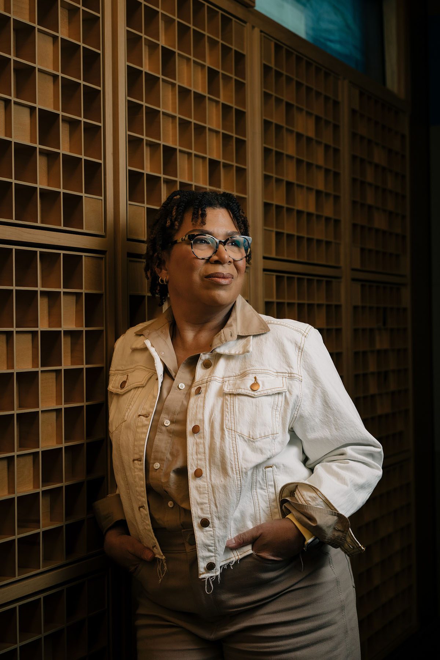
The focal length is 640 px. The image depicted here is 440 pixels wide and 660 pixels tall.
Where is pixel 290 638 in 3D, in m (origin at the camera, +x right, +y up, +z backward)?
(0.18, -0.78, -1.61)

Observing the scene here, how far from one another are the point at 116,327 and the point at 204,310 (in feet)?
1.18

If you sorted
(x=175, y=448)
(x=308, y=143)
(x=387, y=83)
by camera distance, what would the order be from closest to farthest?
(x=175, y=448)
(x=308, y=143)
(x=387, y=83)

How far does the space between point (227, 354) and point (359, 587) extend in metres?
1.78

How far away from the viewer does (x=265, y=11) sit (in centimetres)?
277

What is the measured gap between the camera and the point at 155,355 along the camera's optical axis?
1.70 m

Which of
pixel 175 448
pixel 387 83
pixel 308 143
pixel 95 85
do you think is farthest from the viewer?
pixel 387 83

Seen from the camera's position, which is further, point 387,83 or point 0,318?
point 387,83

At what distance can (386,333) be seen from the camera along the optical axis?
10.9 ft

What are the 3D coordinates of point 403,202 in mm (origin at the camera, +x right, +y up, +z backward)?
(1005, 702, -3508)

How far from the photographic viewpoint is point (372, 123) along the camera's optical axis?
3.23 metres

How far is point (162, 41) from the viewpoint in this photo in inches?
84.1

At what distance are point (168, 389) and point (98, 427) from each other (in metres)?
0.35

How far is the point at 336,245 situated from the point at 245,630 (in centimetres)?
183

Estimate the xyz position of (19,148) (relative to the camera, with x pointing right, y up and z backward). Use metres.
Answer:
(-0.55, 0.50, -1.74)

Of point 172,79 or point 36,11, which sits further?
point 172,79

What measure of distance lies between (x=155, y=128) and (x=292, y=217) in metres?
0.82

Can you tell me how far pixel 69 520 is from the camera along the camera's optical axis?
1813mm

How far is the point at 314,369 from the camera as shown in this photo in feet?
5.42

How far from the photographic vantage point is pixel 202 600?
1.59 m

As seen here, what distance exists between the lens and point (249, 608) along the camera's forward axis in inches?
64.1

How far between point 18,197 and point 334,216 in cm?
162
